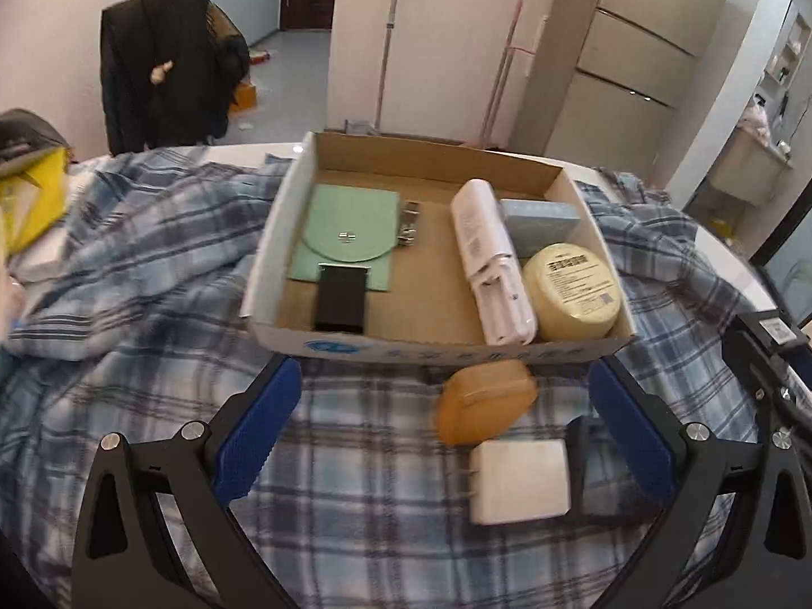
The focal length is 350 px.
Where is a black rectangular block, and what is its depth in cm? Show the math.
Location: (340, 298)
Endpoints: (315, 297), (366, 301)
Apparent size = sqrt((366 - 315)**2 + (301 - 297)**2) = 51 px
Real size ~ 2.9 cm
Depth = focal length * real size / apparent size = 350 * 2.9 / 51 = 19.9 cm
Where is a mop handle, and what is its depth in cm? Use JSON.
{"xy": [391, 23], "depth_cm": 123.2}
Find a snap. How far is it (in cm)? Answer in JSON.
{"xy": [347, 237], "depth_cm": 24.6}
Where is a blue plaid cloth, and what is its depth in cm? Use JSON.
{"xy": [356, 440], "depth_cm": 16.3}
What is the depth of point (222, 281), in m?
0.192
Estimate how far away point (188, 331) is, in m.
0.177
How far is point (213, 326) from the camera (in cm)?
18.7
